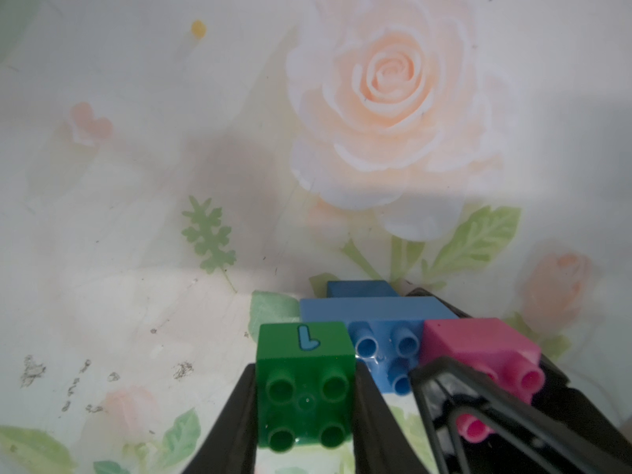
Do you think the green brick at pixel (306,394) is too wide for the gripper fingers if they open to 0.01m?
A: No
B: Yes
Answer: B: Yes
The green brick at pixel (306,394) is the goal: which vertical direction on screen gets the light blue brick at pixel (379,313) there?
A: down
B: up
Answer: A: down
